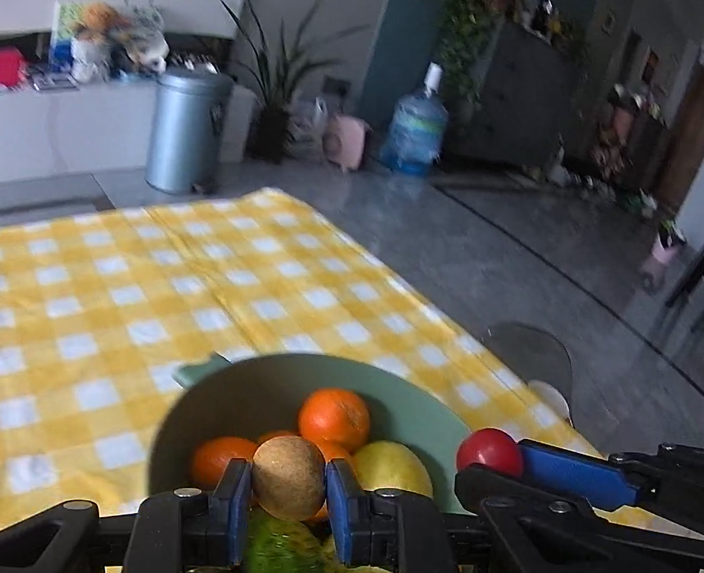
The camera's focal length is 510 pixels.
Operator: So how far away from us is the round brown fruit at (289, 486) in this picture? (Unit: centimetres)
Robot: 14.0 cm
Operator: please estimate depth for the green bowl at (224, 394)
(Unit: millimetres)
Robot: 275 mm
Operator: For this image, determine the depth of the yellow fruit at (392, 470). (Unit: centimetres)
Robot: 27.5 cm
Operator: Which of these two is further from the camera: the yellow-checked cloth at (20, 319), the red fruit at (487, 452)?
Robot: the yellow-checked cloth
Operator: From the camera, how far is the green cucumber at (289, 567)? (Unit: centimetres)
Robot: 18.1 cm
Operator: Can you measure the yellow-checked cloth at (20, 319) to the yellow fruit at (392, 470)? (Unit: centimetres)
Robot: 32.3 cm
